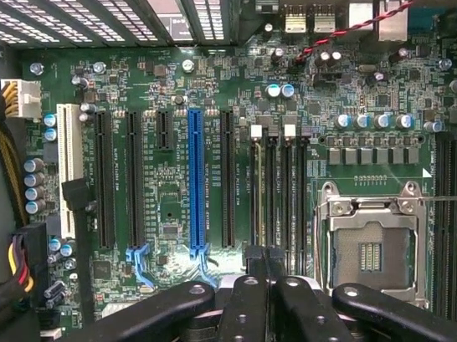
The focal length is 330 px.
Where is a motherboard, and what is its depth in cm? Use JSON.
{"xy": [212, 153], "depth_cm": 22.2}
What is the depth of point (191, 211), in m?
0.216
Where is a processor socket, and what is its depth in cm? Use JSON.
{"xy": [375, 237], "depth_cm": 22.2}
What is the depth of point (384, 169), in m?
0.223
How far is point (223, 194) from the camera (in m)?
0.220
